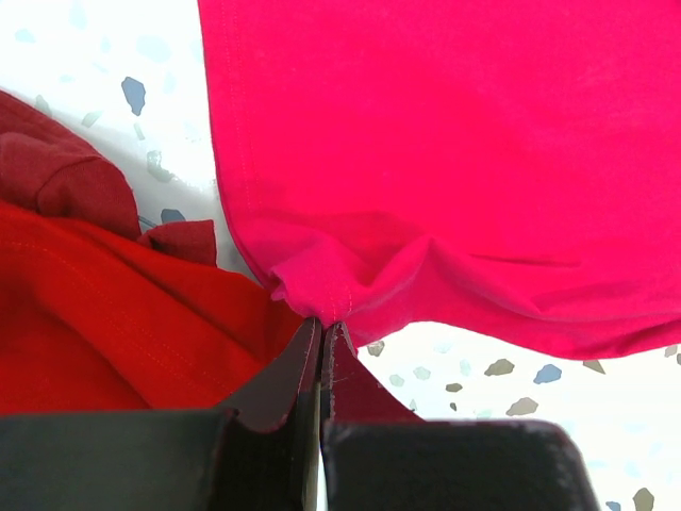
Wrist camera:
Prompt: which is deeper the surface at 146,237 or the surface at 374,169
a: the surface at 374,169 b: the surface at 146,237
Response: a: the surface at 374,169

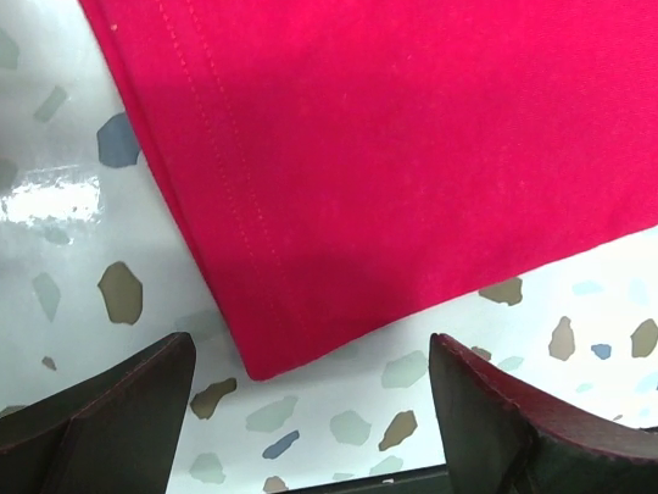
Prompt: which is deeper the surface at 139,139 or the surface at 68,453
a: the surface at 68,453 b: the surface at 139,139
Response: b: the surface at 139,139

